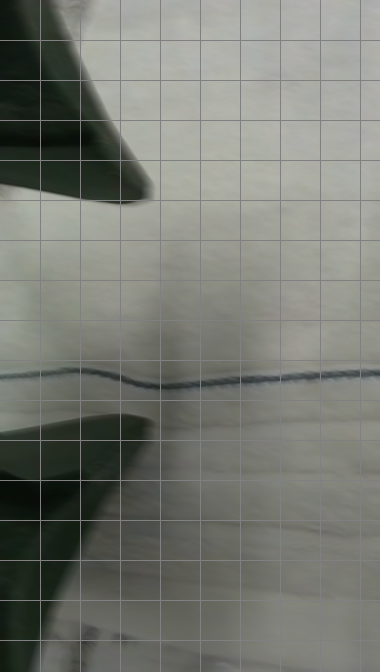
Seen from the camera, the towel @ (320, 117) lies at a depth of 8 inches.
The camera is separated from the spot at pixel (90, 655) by 5 inches.
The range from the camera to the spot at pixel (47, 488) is 3 inches.
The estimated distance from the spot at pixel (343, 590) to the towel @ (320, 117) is 6 inches.
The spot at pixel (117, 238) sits 8 inches from the camera.
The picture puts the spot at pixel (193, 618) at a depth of 5 inches.
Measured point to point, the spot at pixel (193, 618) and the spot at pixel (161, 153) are 7 inches apart.
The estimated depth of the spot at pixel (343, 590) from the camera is 5 inches.
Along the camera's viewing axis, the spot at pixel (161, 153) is 9 inches out.
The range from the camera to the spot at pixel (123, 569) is 6 inches.
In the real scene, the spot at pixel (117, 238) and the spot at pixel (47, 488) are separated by 5 inches, point to point.
